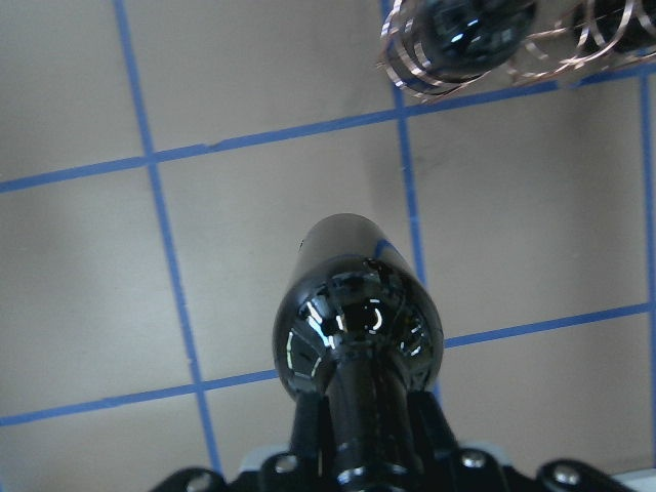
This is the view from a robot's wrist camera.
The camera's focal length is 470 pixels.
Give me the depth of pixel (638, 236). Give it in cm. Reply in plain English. The camera is separated from pixel (638, 236) by 48.5 cm.
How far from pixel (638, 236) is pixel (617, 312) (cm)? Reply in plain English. Between pixel (617, 312) and pixel (638, 236), the distance is 8.2 cm.
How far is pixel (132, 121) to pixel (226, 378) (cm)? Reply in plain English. The actual distance between pixel (132, 121) and pixel (226, 378) is close to 27.5 cm.
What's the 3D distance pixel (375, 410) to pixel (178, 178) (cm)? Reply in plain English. The 3D distance between pixel (375, 410) and pixel (178, 178) comes to 38.2 cm.
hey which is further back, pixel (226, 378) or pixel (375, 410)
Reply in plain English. Of pixel (226, 378) and pixel (375, 410), the camera is farther from pixel (226, 378).
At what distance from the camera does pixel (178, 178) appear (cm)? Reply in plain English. From the lens, pixel (178, 178) is about 46.2 cm away.
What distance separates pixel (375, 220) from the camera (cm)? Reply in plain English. Seen from the camera, pixel (375, 220) lies at a depth of 47.3 cm.
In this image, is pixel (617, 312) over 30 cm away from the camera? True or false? true
